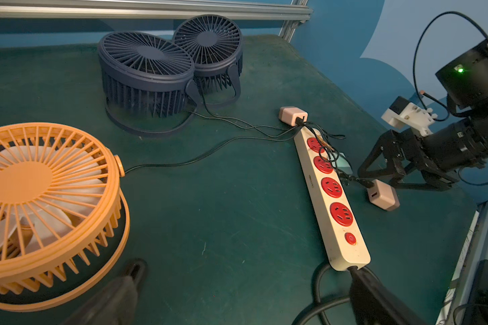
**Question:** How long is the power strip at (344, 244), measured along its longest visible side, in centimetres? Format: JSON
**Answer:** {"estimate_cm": 21.5}

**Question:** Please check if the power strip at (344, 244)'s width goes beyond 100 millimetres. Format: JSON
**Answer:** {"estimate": false}

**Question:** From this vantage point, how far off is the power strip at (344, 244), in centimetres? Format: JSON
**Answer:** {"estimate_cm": 29.7}

